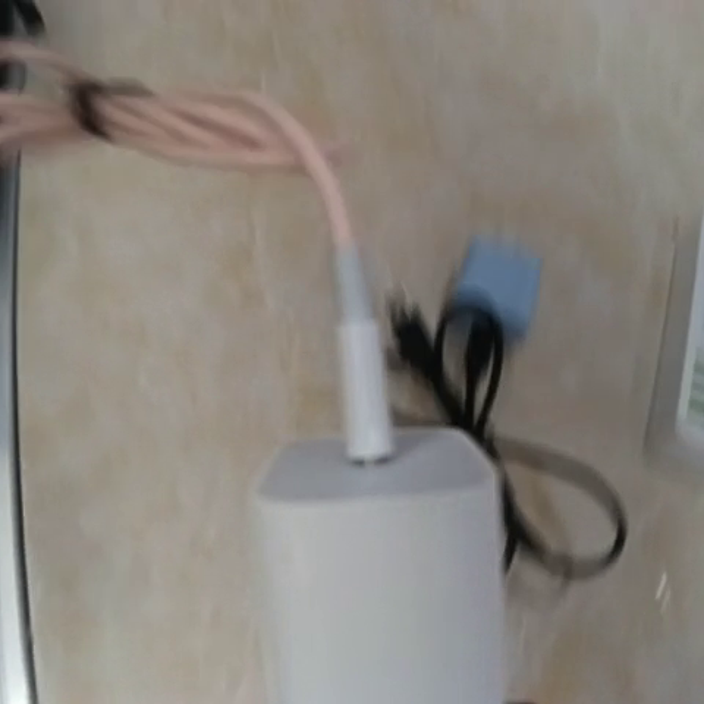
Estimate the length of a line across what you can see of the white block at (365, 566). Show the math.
True size ≈ 2.4 cm
Edges: (261, 566), (502, 566)
Size in the image = 502 − 261 = 241 px
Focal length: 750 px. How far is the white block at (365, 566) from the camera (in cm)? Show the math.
Distance from the camera = focal length × true size ÷ size in the image = 750 × 2.4 ÷ 241 = 7.5 cm
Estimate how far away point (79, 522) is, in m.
0.308
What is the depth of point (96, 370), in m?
0.344
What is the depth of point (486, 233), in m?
0.427
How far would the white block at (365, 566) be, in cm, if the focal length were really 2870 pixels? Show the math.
Distance from the camera = focal length × true size ÷ size in the image = 2870 × 2.4 ÷ 241 = 28.6 cm
